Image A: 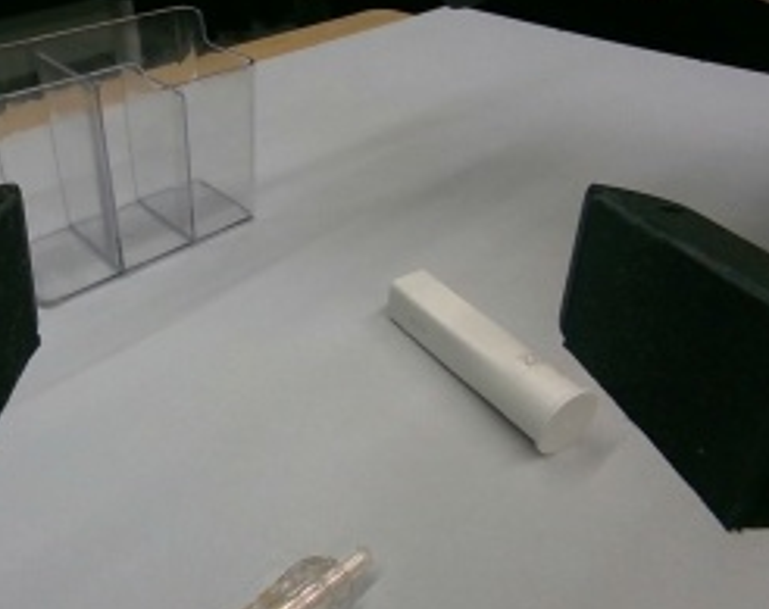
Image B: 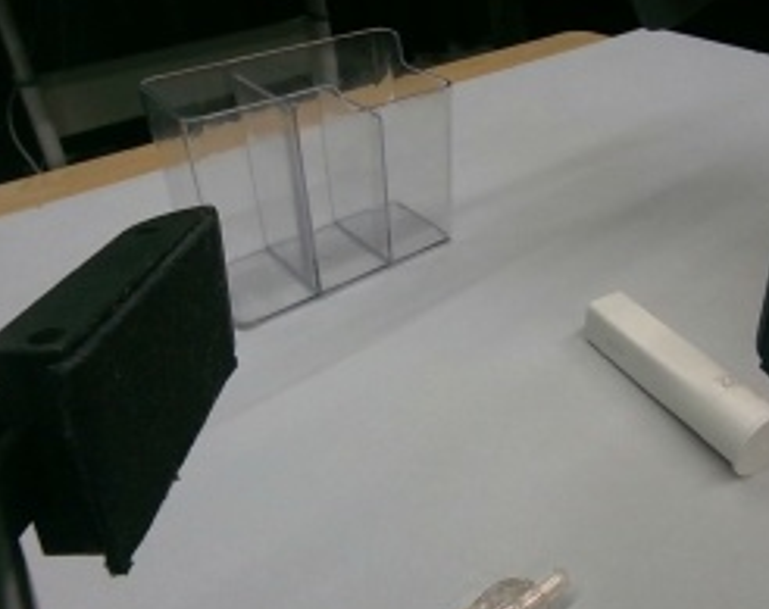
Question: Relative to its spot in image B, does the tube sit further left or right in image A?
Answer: Left

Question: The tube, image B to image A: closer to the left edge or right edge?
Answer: Left edge

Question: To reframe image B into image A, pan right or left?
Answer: Right

